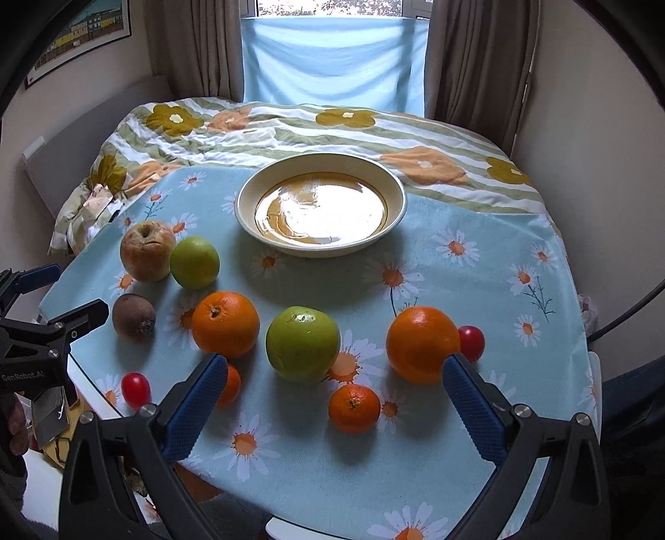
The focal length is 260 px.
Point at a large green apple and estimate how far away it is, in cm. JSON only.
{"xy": [301, 338], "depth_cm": 16.3}
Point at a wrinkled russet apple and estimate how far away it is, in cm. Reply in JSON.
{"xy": [146, 246], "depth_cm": 20.6}
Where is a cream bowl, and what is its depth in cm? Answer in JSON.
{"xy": [368, 171], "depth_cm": 32.5}
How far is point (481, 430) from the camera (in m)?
0.069
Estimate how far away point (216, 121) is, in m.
0.992
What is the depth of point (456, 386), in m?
0.096
